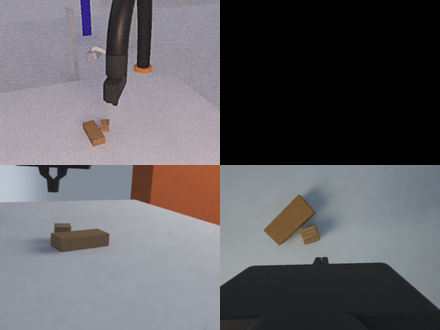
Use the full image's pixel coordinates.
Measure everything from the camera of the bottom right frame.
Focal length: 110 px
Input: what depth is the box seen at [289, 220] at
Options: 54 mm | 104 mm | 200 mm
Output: 200 mm
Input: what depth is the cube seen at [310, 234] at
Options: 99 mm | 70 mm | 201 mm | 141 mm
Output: 201 mm
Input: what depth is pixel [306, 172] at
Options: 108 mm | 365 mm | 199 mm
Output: 199 mm
